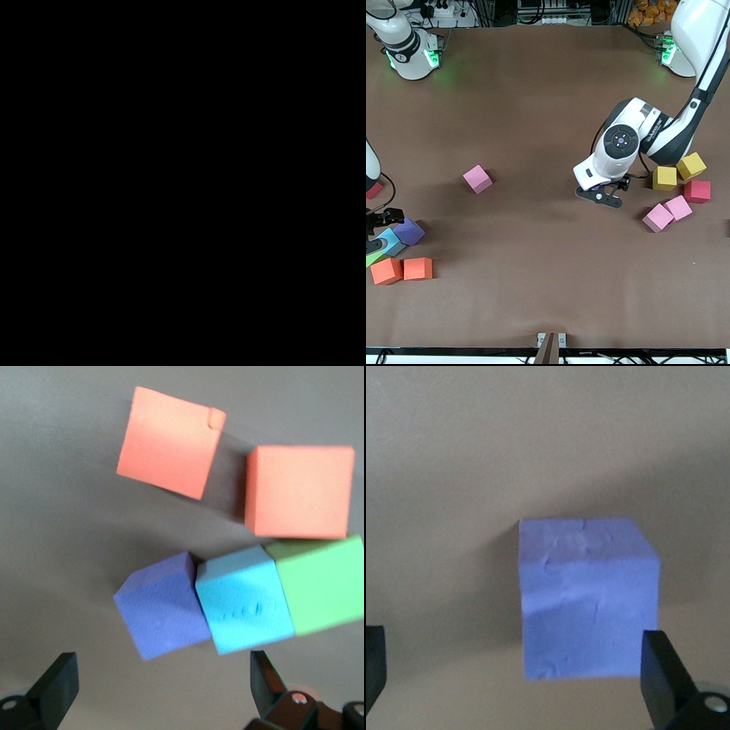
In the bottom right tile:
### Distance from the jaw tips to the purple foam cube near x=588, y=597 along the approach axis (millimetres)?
28 mm

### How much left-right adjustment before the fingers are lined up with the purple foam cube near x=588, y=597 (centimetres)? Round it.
3 cm to the right

